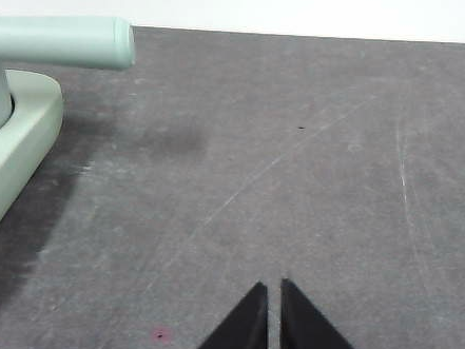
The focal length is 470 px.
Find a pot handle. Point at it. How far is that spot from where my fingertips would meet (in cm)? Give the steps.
Where the fingertips would meet: pixel (275, 298), depth ≈ 12.3 cm
Pot handle: pixel (63, 41), depth ≈ 27.9 cm
Ahead = object depth - fingertip depth = 27.9 - 12.3 = 15.6 cm
Right of the fingertips ≈ -12.3 cm
Down from the fingertips ≈ -11.3 cm
Total distance = √(ahead² + right² + down²) = √(15.6² + (-12.3)² + (-11.3)²) = 22.9 cm
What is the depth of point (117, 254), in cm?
29.4
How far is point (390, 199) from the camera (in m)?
0.365
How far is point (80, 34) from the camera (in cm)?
28.0
